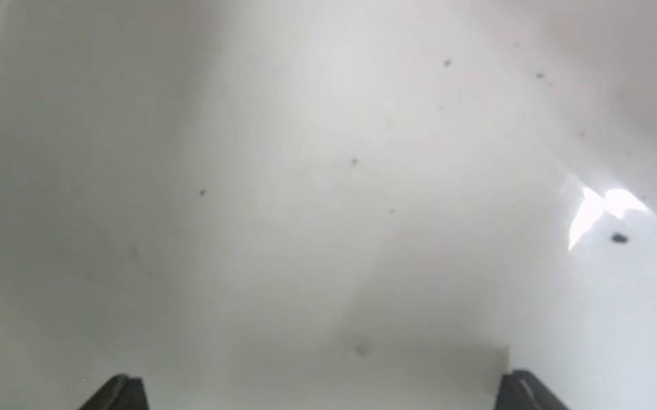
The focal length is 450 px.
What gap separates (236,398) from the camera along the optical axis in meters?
0.126

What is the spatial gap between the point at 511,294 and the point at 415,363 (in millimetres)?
27

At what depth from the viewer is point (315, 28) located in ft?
0.288

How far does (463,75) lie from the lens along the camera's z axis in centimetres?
8.5

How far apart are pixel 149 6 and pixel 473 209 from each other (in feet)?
0.263

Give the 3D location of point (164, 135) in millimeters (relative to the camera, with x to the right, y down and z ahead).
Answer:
(-38, -16, 104)

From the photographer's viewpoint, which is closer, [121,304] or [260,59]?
[260,59]

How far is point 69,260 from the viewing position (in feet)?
0.403

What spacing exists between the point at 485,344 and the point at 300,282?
0.142ft

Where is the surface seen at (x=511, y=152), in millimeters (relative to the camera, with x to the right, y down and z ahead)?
(36, -10, 89)

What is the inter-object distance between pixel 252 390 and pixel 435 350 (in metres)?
0.048

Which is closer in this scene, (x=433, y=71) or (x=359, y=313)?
(x=433, y=71)

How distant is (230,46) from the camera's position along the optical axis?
0.093 meters

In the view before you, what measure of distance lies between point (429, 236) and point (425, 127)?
23 mm

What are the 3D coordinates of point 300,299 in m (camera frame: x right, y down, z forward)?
(-0.007, 0.020, 0.112)

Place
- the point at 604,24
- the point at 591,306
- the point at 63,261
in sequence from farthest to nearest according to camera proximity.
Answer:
the point at 63,261 > the point at 591,306 > the point at 604,24

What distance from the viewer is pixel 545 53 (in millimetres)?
81

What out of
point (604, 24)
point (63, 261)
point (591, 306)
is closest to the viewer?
point (604, 24)

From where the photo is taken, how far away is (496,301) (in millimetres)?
102

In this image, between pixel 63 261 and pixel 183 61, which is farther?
pixel 63 261

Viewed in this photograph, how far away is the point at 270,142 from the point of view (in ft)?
0.325

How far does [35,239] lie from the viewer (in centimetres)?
12.3

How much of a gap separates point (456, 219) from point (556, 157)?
23 mm
